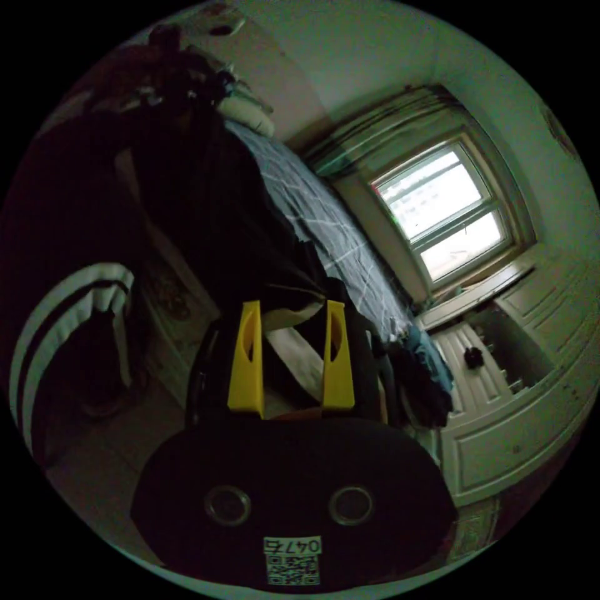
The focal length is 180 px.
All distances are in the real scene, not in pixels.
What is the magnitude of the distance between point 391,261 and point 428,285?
2.503ft

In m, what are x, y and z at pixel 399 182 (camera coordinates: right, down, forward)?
(1.511, -1.918, 2.130)

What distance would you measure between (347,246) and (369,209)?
4.982 feet

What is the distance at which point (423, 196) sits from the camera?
2.084m

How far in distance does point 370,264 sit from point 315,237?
1077 millimetres

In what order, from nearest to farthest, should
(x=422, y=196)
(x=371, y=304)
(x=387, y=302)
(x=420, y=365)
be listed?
(x=420, y=365) → (x=371, y=304) → (x=387, y=302) → (x=422, y=196)

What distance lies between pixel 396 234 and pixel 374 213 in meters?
0.442

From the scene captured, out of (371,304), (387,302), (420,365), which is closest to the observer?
(420,365)

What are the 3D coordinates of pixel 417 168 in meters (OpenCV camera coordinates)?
(1.783, -2.116, 1.882)

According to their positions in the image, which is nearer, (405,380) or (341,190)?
(405,380)

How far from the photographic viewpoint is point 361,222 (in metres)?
2.330

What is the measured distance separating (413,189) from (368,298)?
247.3 cm

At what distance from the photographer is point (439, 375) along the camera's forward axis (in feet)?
1.757

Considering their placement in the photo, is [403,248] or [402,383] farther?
[403,248]

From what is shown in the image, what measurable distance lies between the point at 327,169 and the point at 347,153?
35.5 cm

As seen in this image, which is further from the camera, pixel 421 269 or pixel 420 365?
pixel 421 269

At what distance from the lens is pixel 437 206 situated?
6.736 feet

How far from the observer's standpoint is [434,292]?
7.903 feet

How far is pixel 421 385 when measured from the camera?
557mm

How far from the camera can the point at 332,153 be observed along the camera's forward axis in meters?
1.761

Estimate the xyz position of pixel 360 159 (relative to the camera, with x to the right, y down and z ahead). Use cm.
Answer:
(81.9, -204.5, 190.5)

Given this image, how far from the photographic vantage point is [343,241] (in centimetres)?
116.9

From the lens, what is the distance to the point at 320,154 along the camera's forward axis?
5.941 feet
